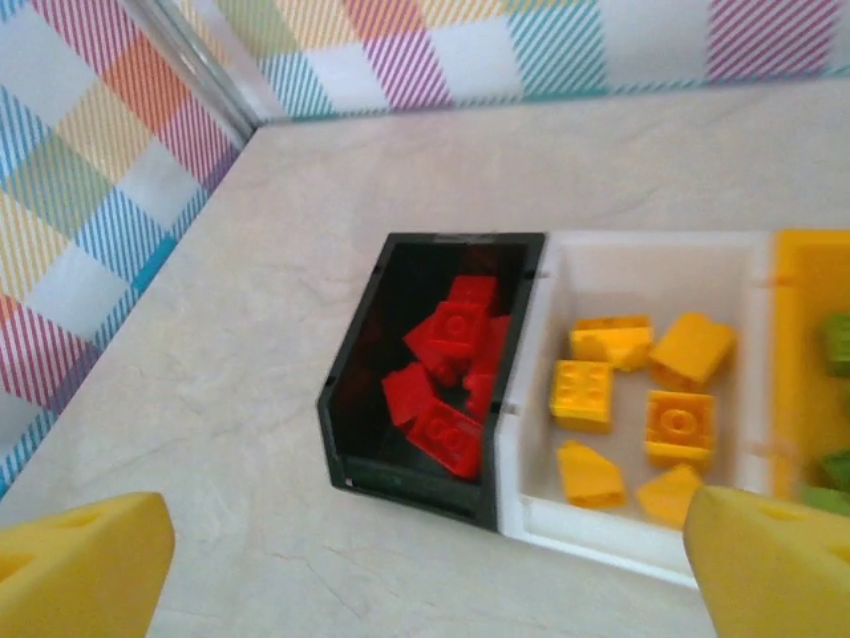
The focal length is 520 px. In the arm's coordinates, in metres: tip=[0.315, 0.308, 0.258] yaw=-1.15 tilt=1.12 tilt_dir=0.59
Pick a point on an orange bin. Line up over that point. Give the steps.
Orange bin: pixel (798, 265)
Spot straight below the gripper: below the image
Error right in the image ≈ 0.147 m
Error up in the image ≈ 0.155 m
Image right, in the arm's axes = (cos(yaw), sin(yaw)) = (cos(-1.15), sin(-1.15)) = (0.408, -0.913)
Image up, in the arm's axes = (-sin(yaw), cos(yaw)) = (0.913, 0.408)
Move = error right × image right + error up × image up = 0.147 × (0.408, -0.913) + 0.155 × (0.913, 0.408) = (0.201, -0.071) m
New position = tip + move = (0.315, 0.308) + (0.201, -0.071) = (0.516, 0.237) m
Distance to move = √(0.201² + (-0.071)²) = 0.213 m
Lined up already (within 0.02 m)? 0.213 ≥ 0.02, so no
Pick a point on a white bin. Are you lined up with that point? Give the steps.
White bin: pixel (598, 533)
Spot straight below the gripper: below the image
Error right in the image ≈ 0.019 m
Error up in the image ≈ 0.042 m
Image right, in the arm's axes = (cos(yaw), sin(yaw)) = (cos(-1.15), sin(-1.15)) = (0.408, -0.913)
Image up, in the arm's axes = (-sin(yaw), cos(yaw)) = (0.913, 0.408)
Move = error right × image right + error up × image up = 0.019 × (0.408, -0.913) + 0.042 × (0.913, 0.408) = (0.046, 0.000) m
New position = tip + move = (0.315, 0.308) + (0.046, 0.000) = (0.361, 0.308) m
Distance to move = √(0.046² + 0.000²) = 0.046 m
Lined up (within 0.02 m)? 0.046 ≥ 0.02, so no
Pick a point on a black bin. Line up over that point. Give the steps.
Black bin: pixel (347, 400)
Spot straight below the gripper: below the image
Error right in the image ≈ -0.121 m
Error up in the image ≈ 0.135 m
Image right, in the arm's axes = (cos(yaw), sin(yaw)) = (cos(-1.15), sin(-1.15)) = (0.408, -0.913)
Image up, in the arm's axes = (-sin(yaw), cos(yaw)) = (0.913, 0.408)
Move = error right × image right + error up × image up = -0.121 × (0.408, -0.913) + 0.135 × (0.913, 0.408) = (0.074, 0.166) m
New position = tip + move = (0.315, 0.308) + (0.074, 0.166) = (0.389, 0.474) m
Distance to move = √(0.074² + 0.166²) = 0.182 m
Lined up already (within 0.02 m)? 0.182 ≥ 0.02, so no
